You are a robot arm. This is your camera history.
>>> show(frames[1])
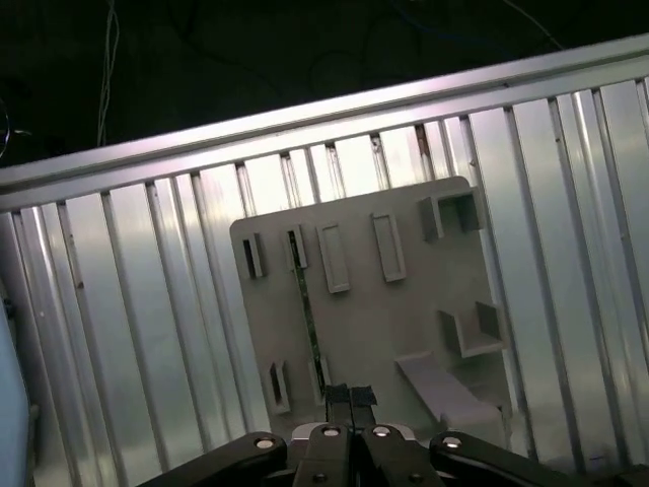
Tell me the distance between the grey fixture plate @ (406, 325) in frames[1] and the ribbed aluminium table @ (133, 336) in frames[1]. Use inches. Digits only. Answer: 9.3
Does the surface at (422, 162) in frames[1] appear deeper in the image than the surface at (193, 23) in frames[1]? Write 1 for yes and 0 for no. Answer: 0
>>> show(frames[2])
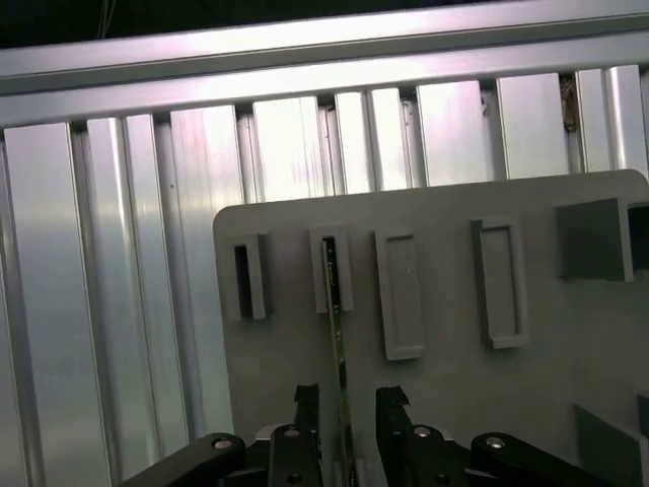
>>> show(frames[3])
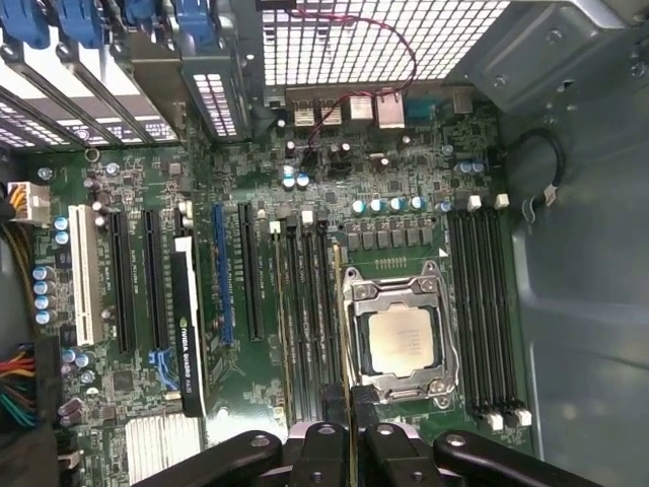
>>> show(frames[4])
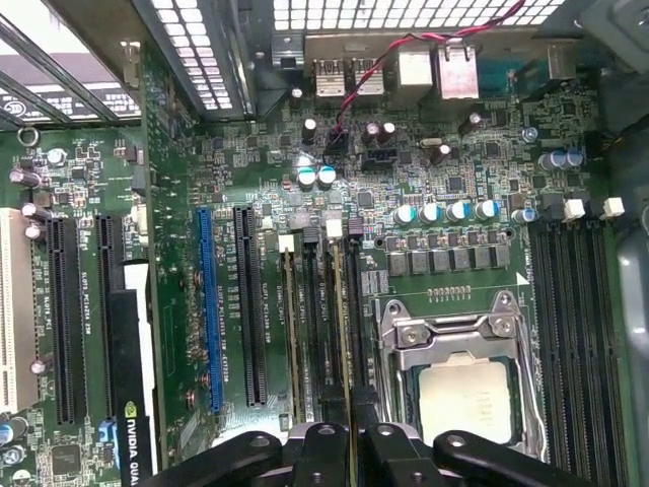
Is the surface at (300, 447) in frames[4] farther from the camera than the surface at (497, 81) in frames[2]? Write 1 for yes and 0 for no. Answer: 0
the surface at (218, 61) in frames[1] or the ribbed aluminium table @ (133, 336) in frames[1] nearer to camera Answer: ribbed aluminium table @ (133, 336) in frames[1]
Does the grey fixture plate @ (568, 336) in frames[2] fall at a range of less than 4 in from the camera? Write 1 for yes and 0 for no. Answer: 0
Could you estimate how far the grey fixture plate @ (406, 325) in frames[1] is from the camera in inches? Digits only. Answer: 13.4
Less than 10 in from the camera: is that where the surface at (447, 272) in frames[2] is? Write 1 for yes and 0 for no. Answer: 1
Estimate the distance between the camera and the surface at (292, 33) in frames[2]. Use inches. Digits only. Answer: 7.6
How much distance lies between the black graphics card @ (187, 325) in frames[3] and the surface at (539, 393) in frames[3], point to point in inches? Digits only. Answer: 9.4
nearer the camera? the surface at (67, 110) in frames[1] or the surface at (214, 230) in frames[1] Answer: surface at (214, 230) in frames[1]
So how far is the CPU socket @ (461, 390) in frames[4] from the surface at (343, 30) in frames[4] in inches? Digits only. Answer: 6.5
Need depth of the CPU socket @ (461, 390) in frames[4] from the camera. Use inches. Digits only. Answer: 7.4
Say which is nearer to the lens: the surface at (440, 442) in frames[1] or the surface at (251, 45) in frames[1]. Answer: surface at (440, 442) in frames[1]
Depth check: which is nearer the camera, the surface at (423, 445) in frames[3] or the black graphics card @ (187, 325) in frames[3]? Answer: surface at (423, 445) in frames[3]
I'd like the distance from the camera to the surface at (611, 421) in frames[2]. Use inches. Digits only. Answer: 6.6
